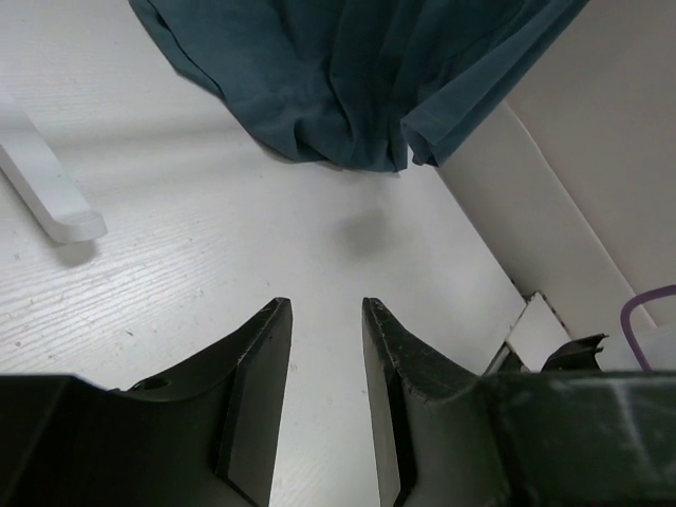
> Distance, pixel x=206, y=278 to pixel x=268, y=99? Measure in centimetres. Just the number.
26.6
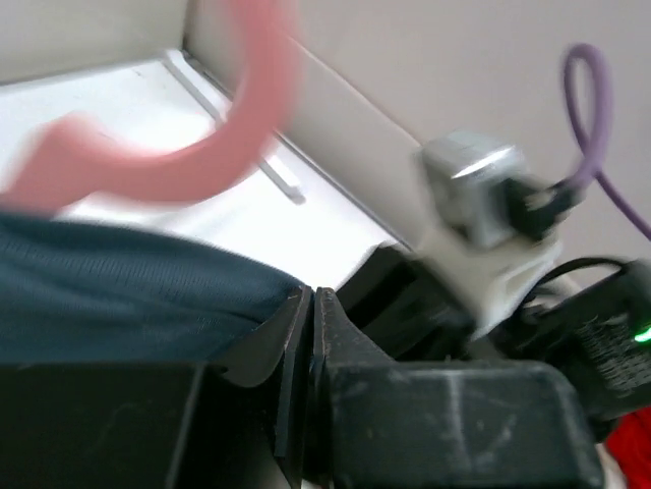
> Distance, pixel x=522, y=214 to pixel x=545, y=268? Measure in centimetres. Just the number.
2.9
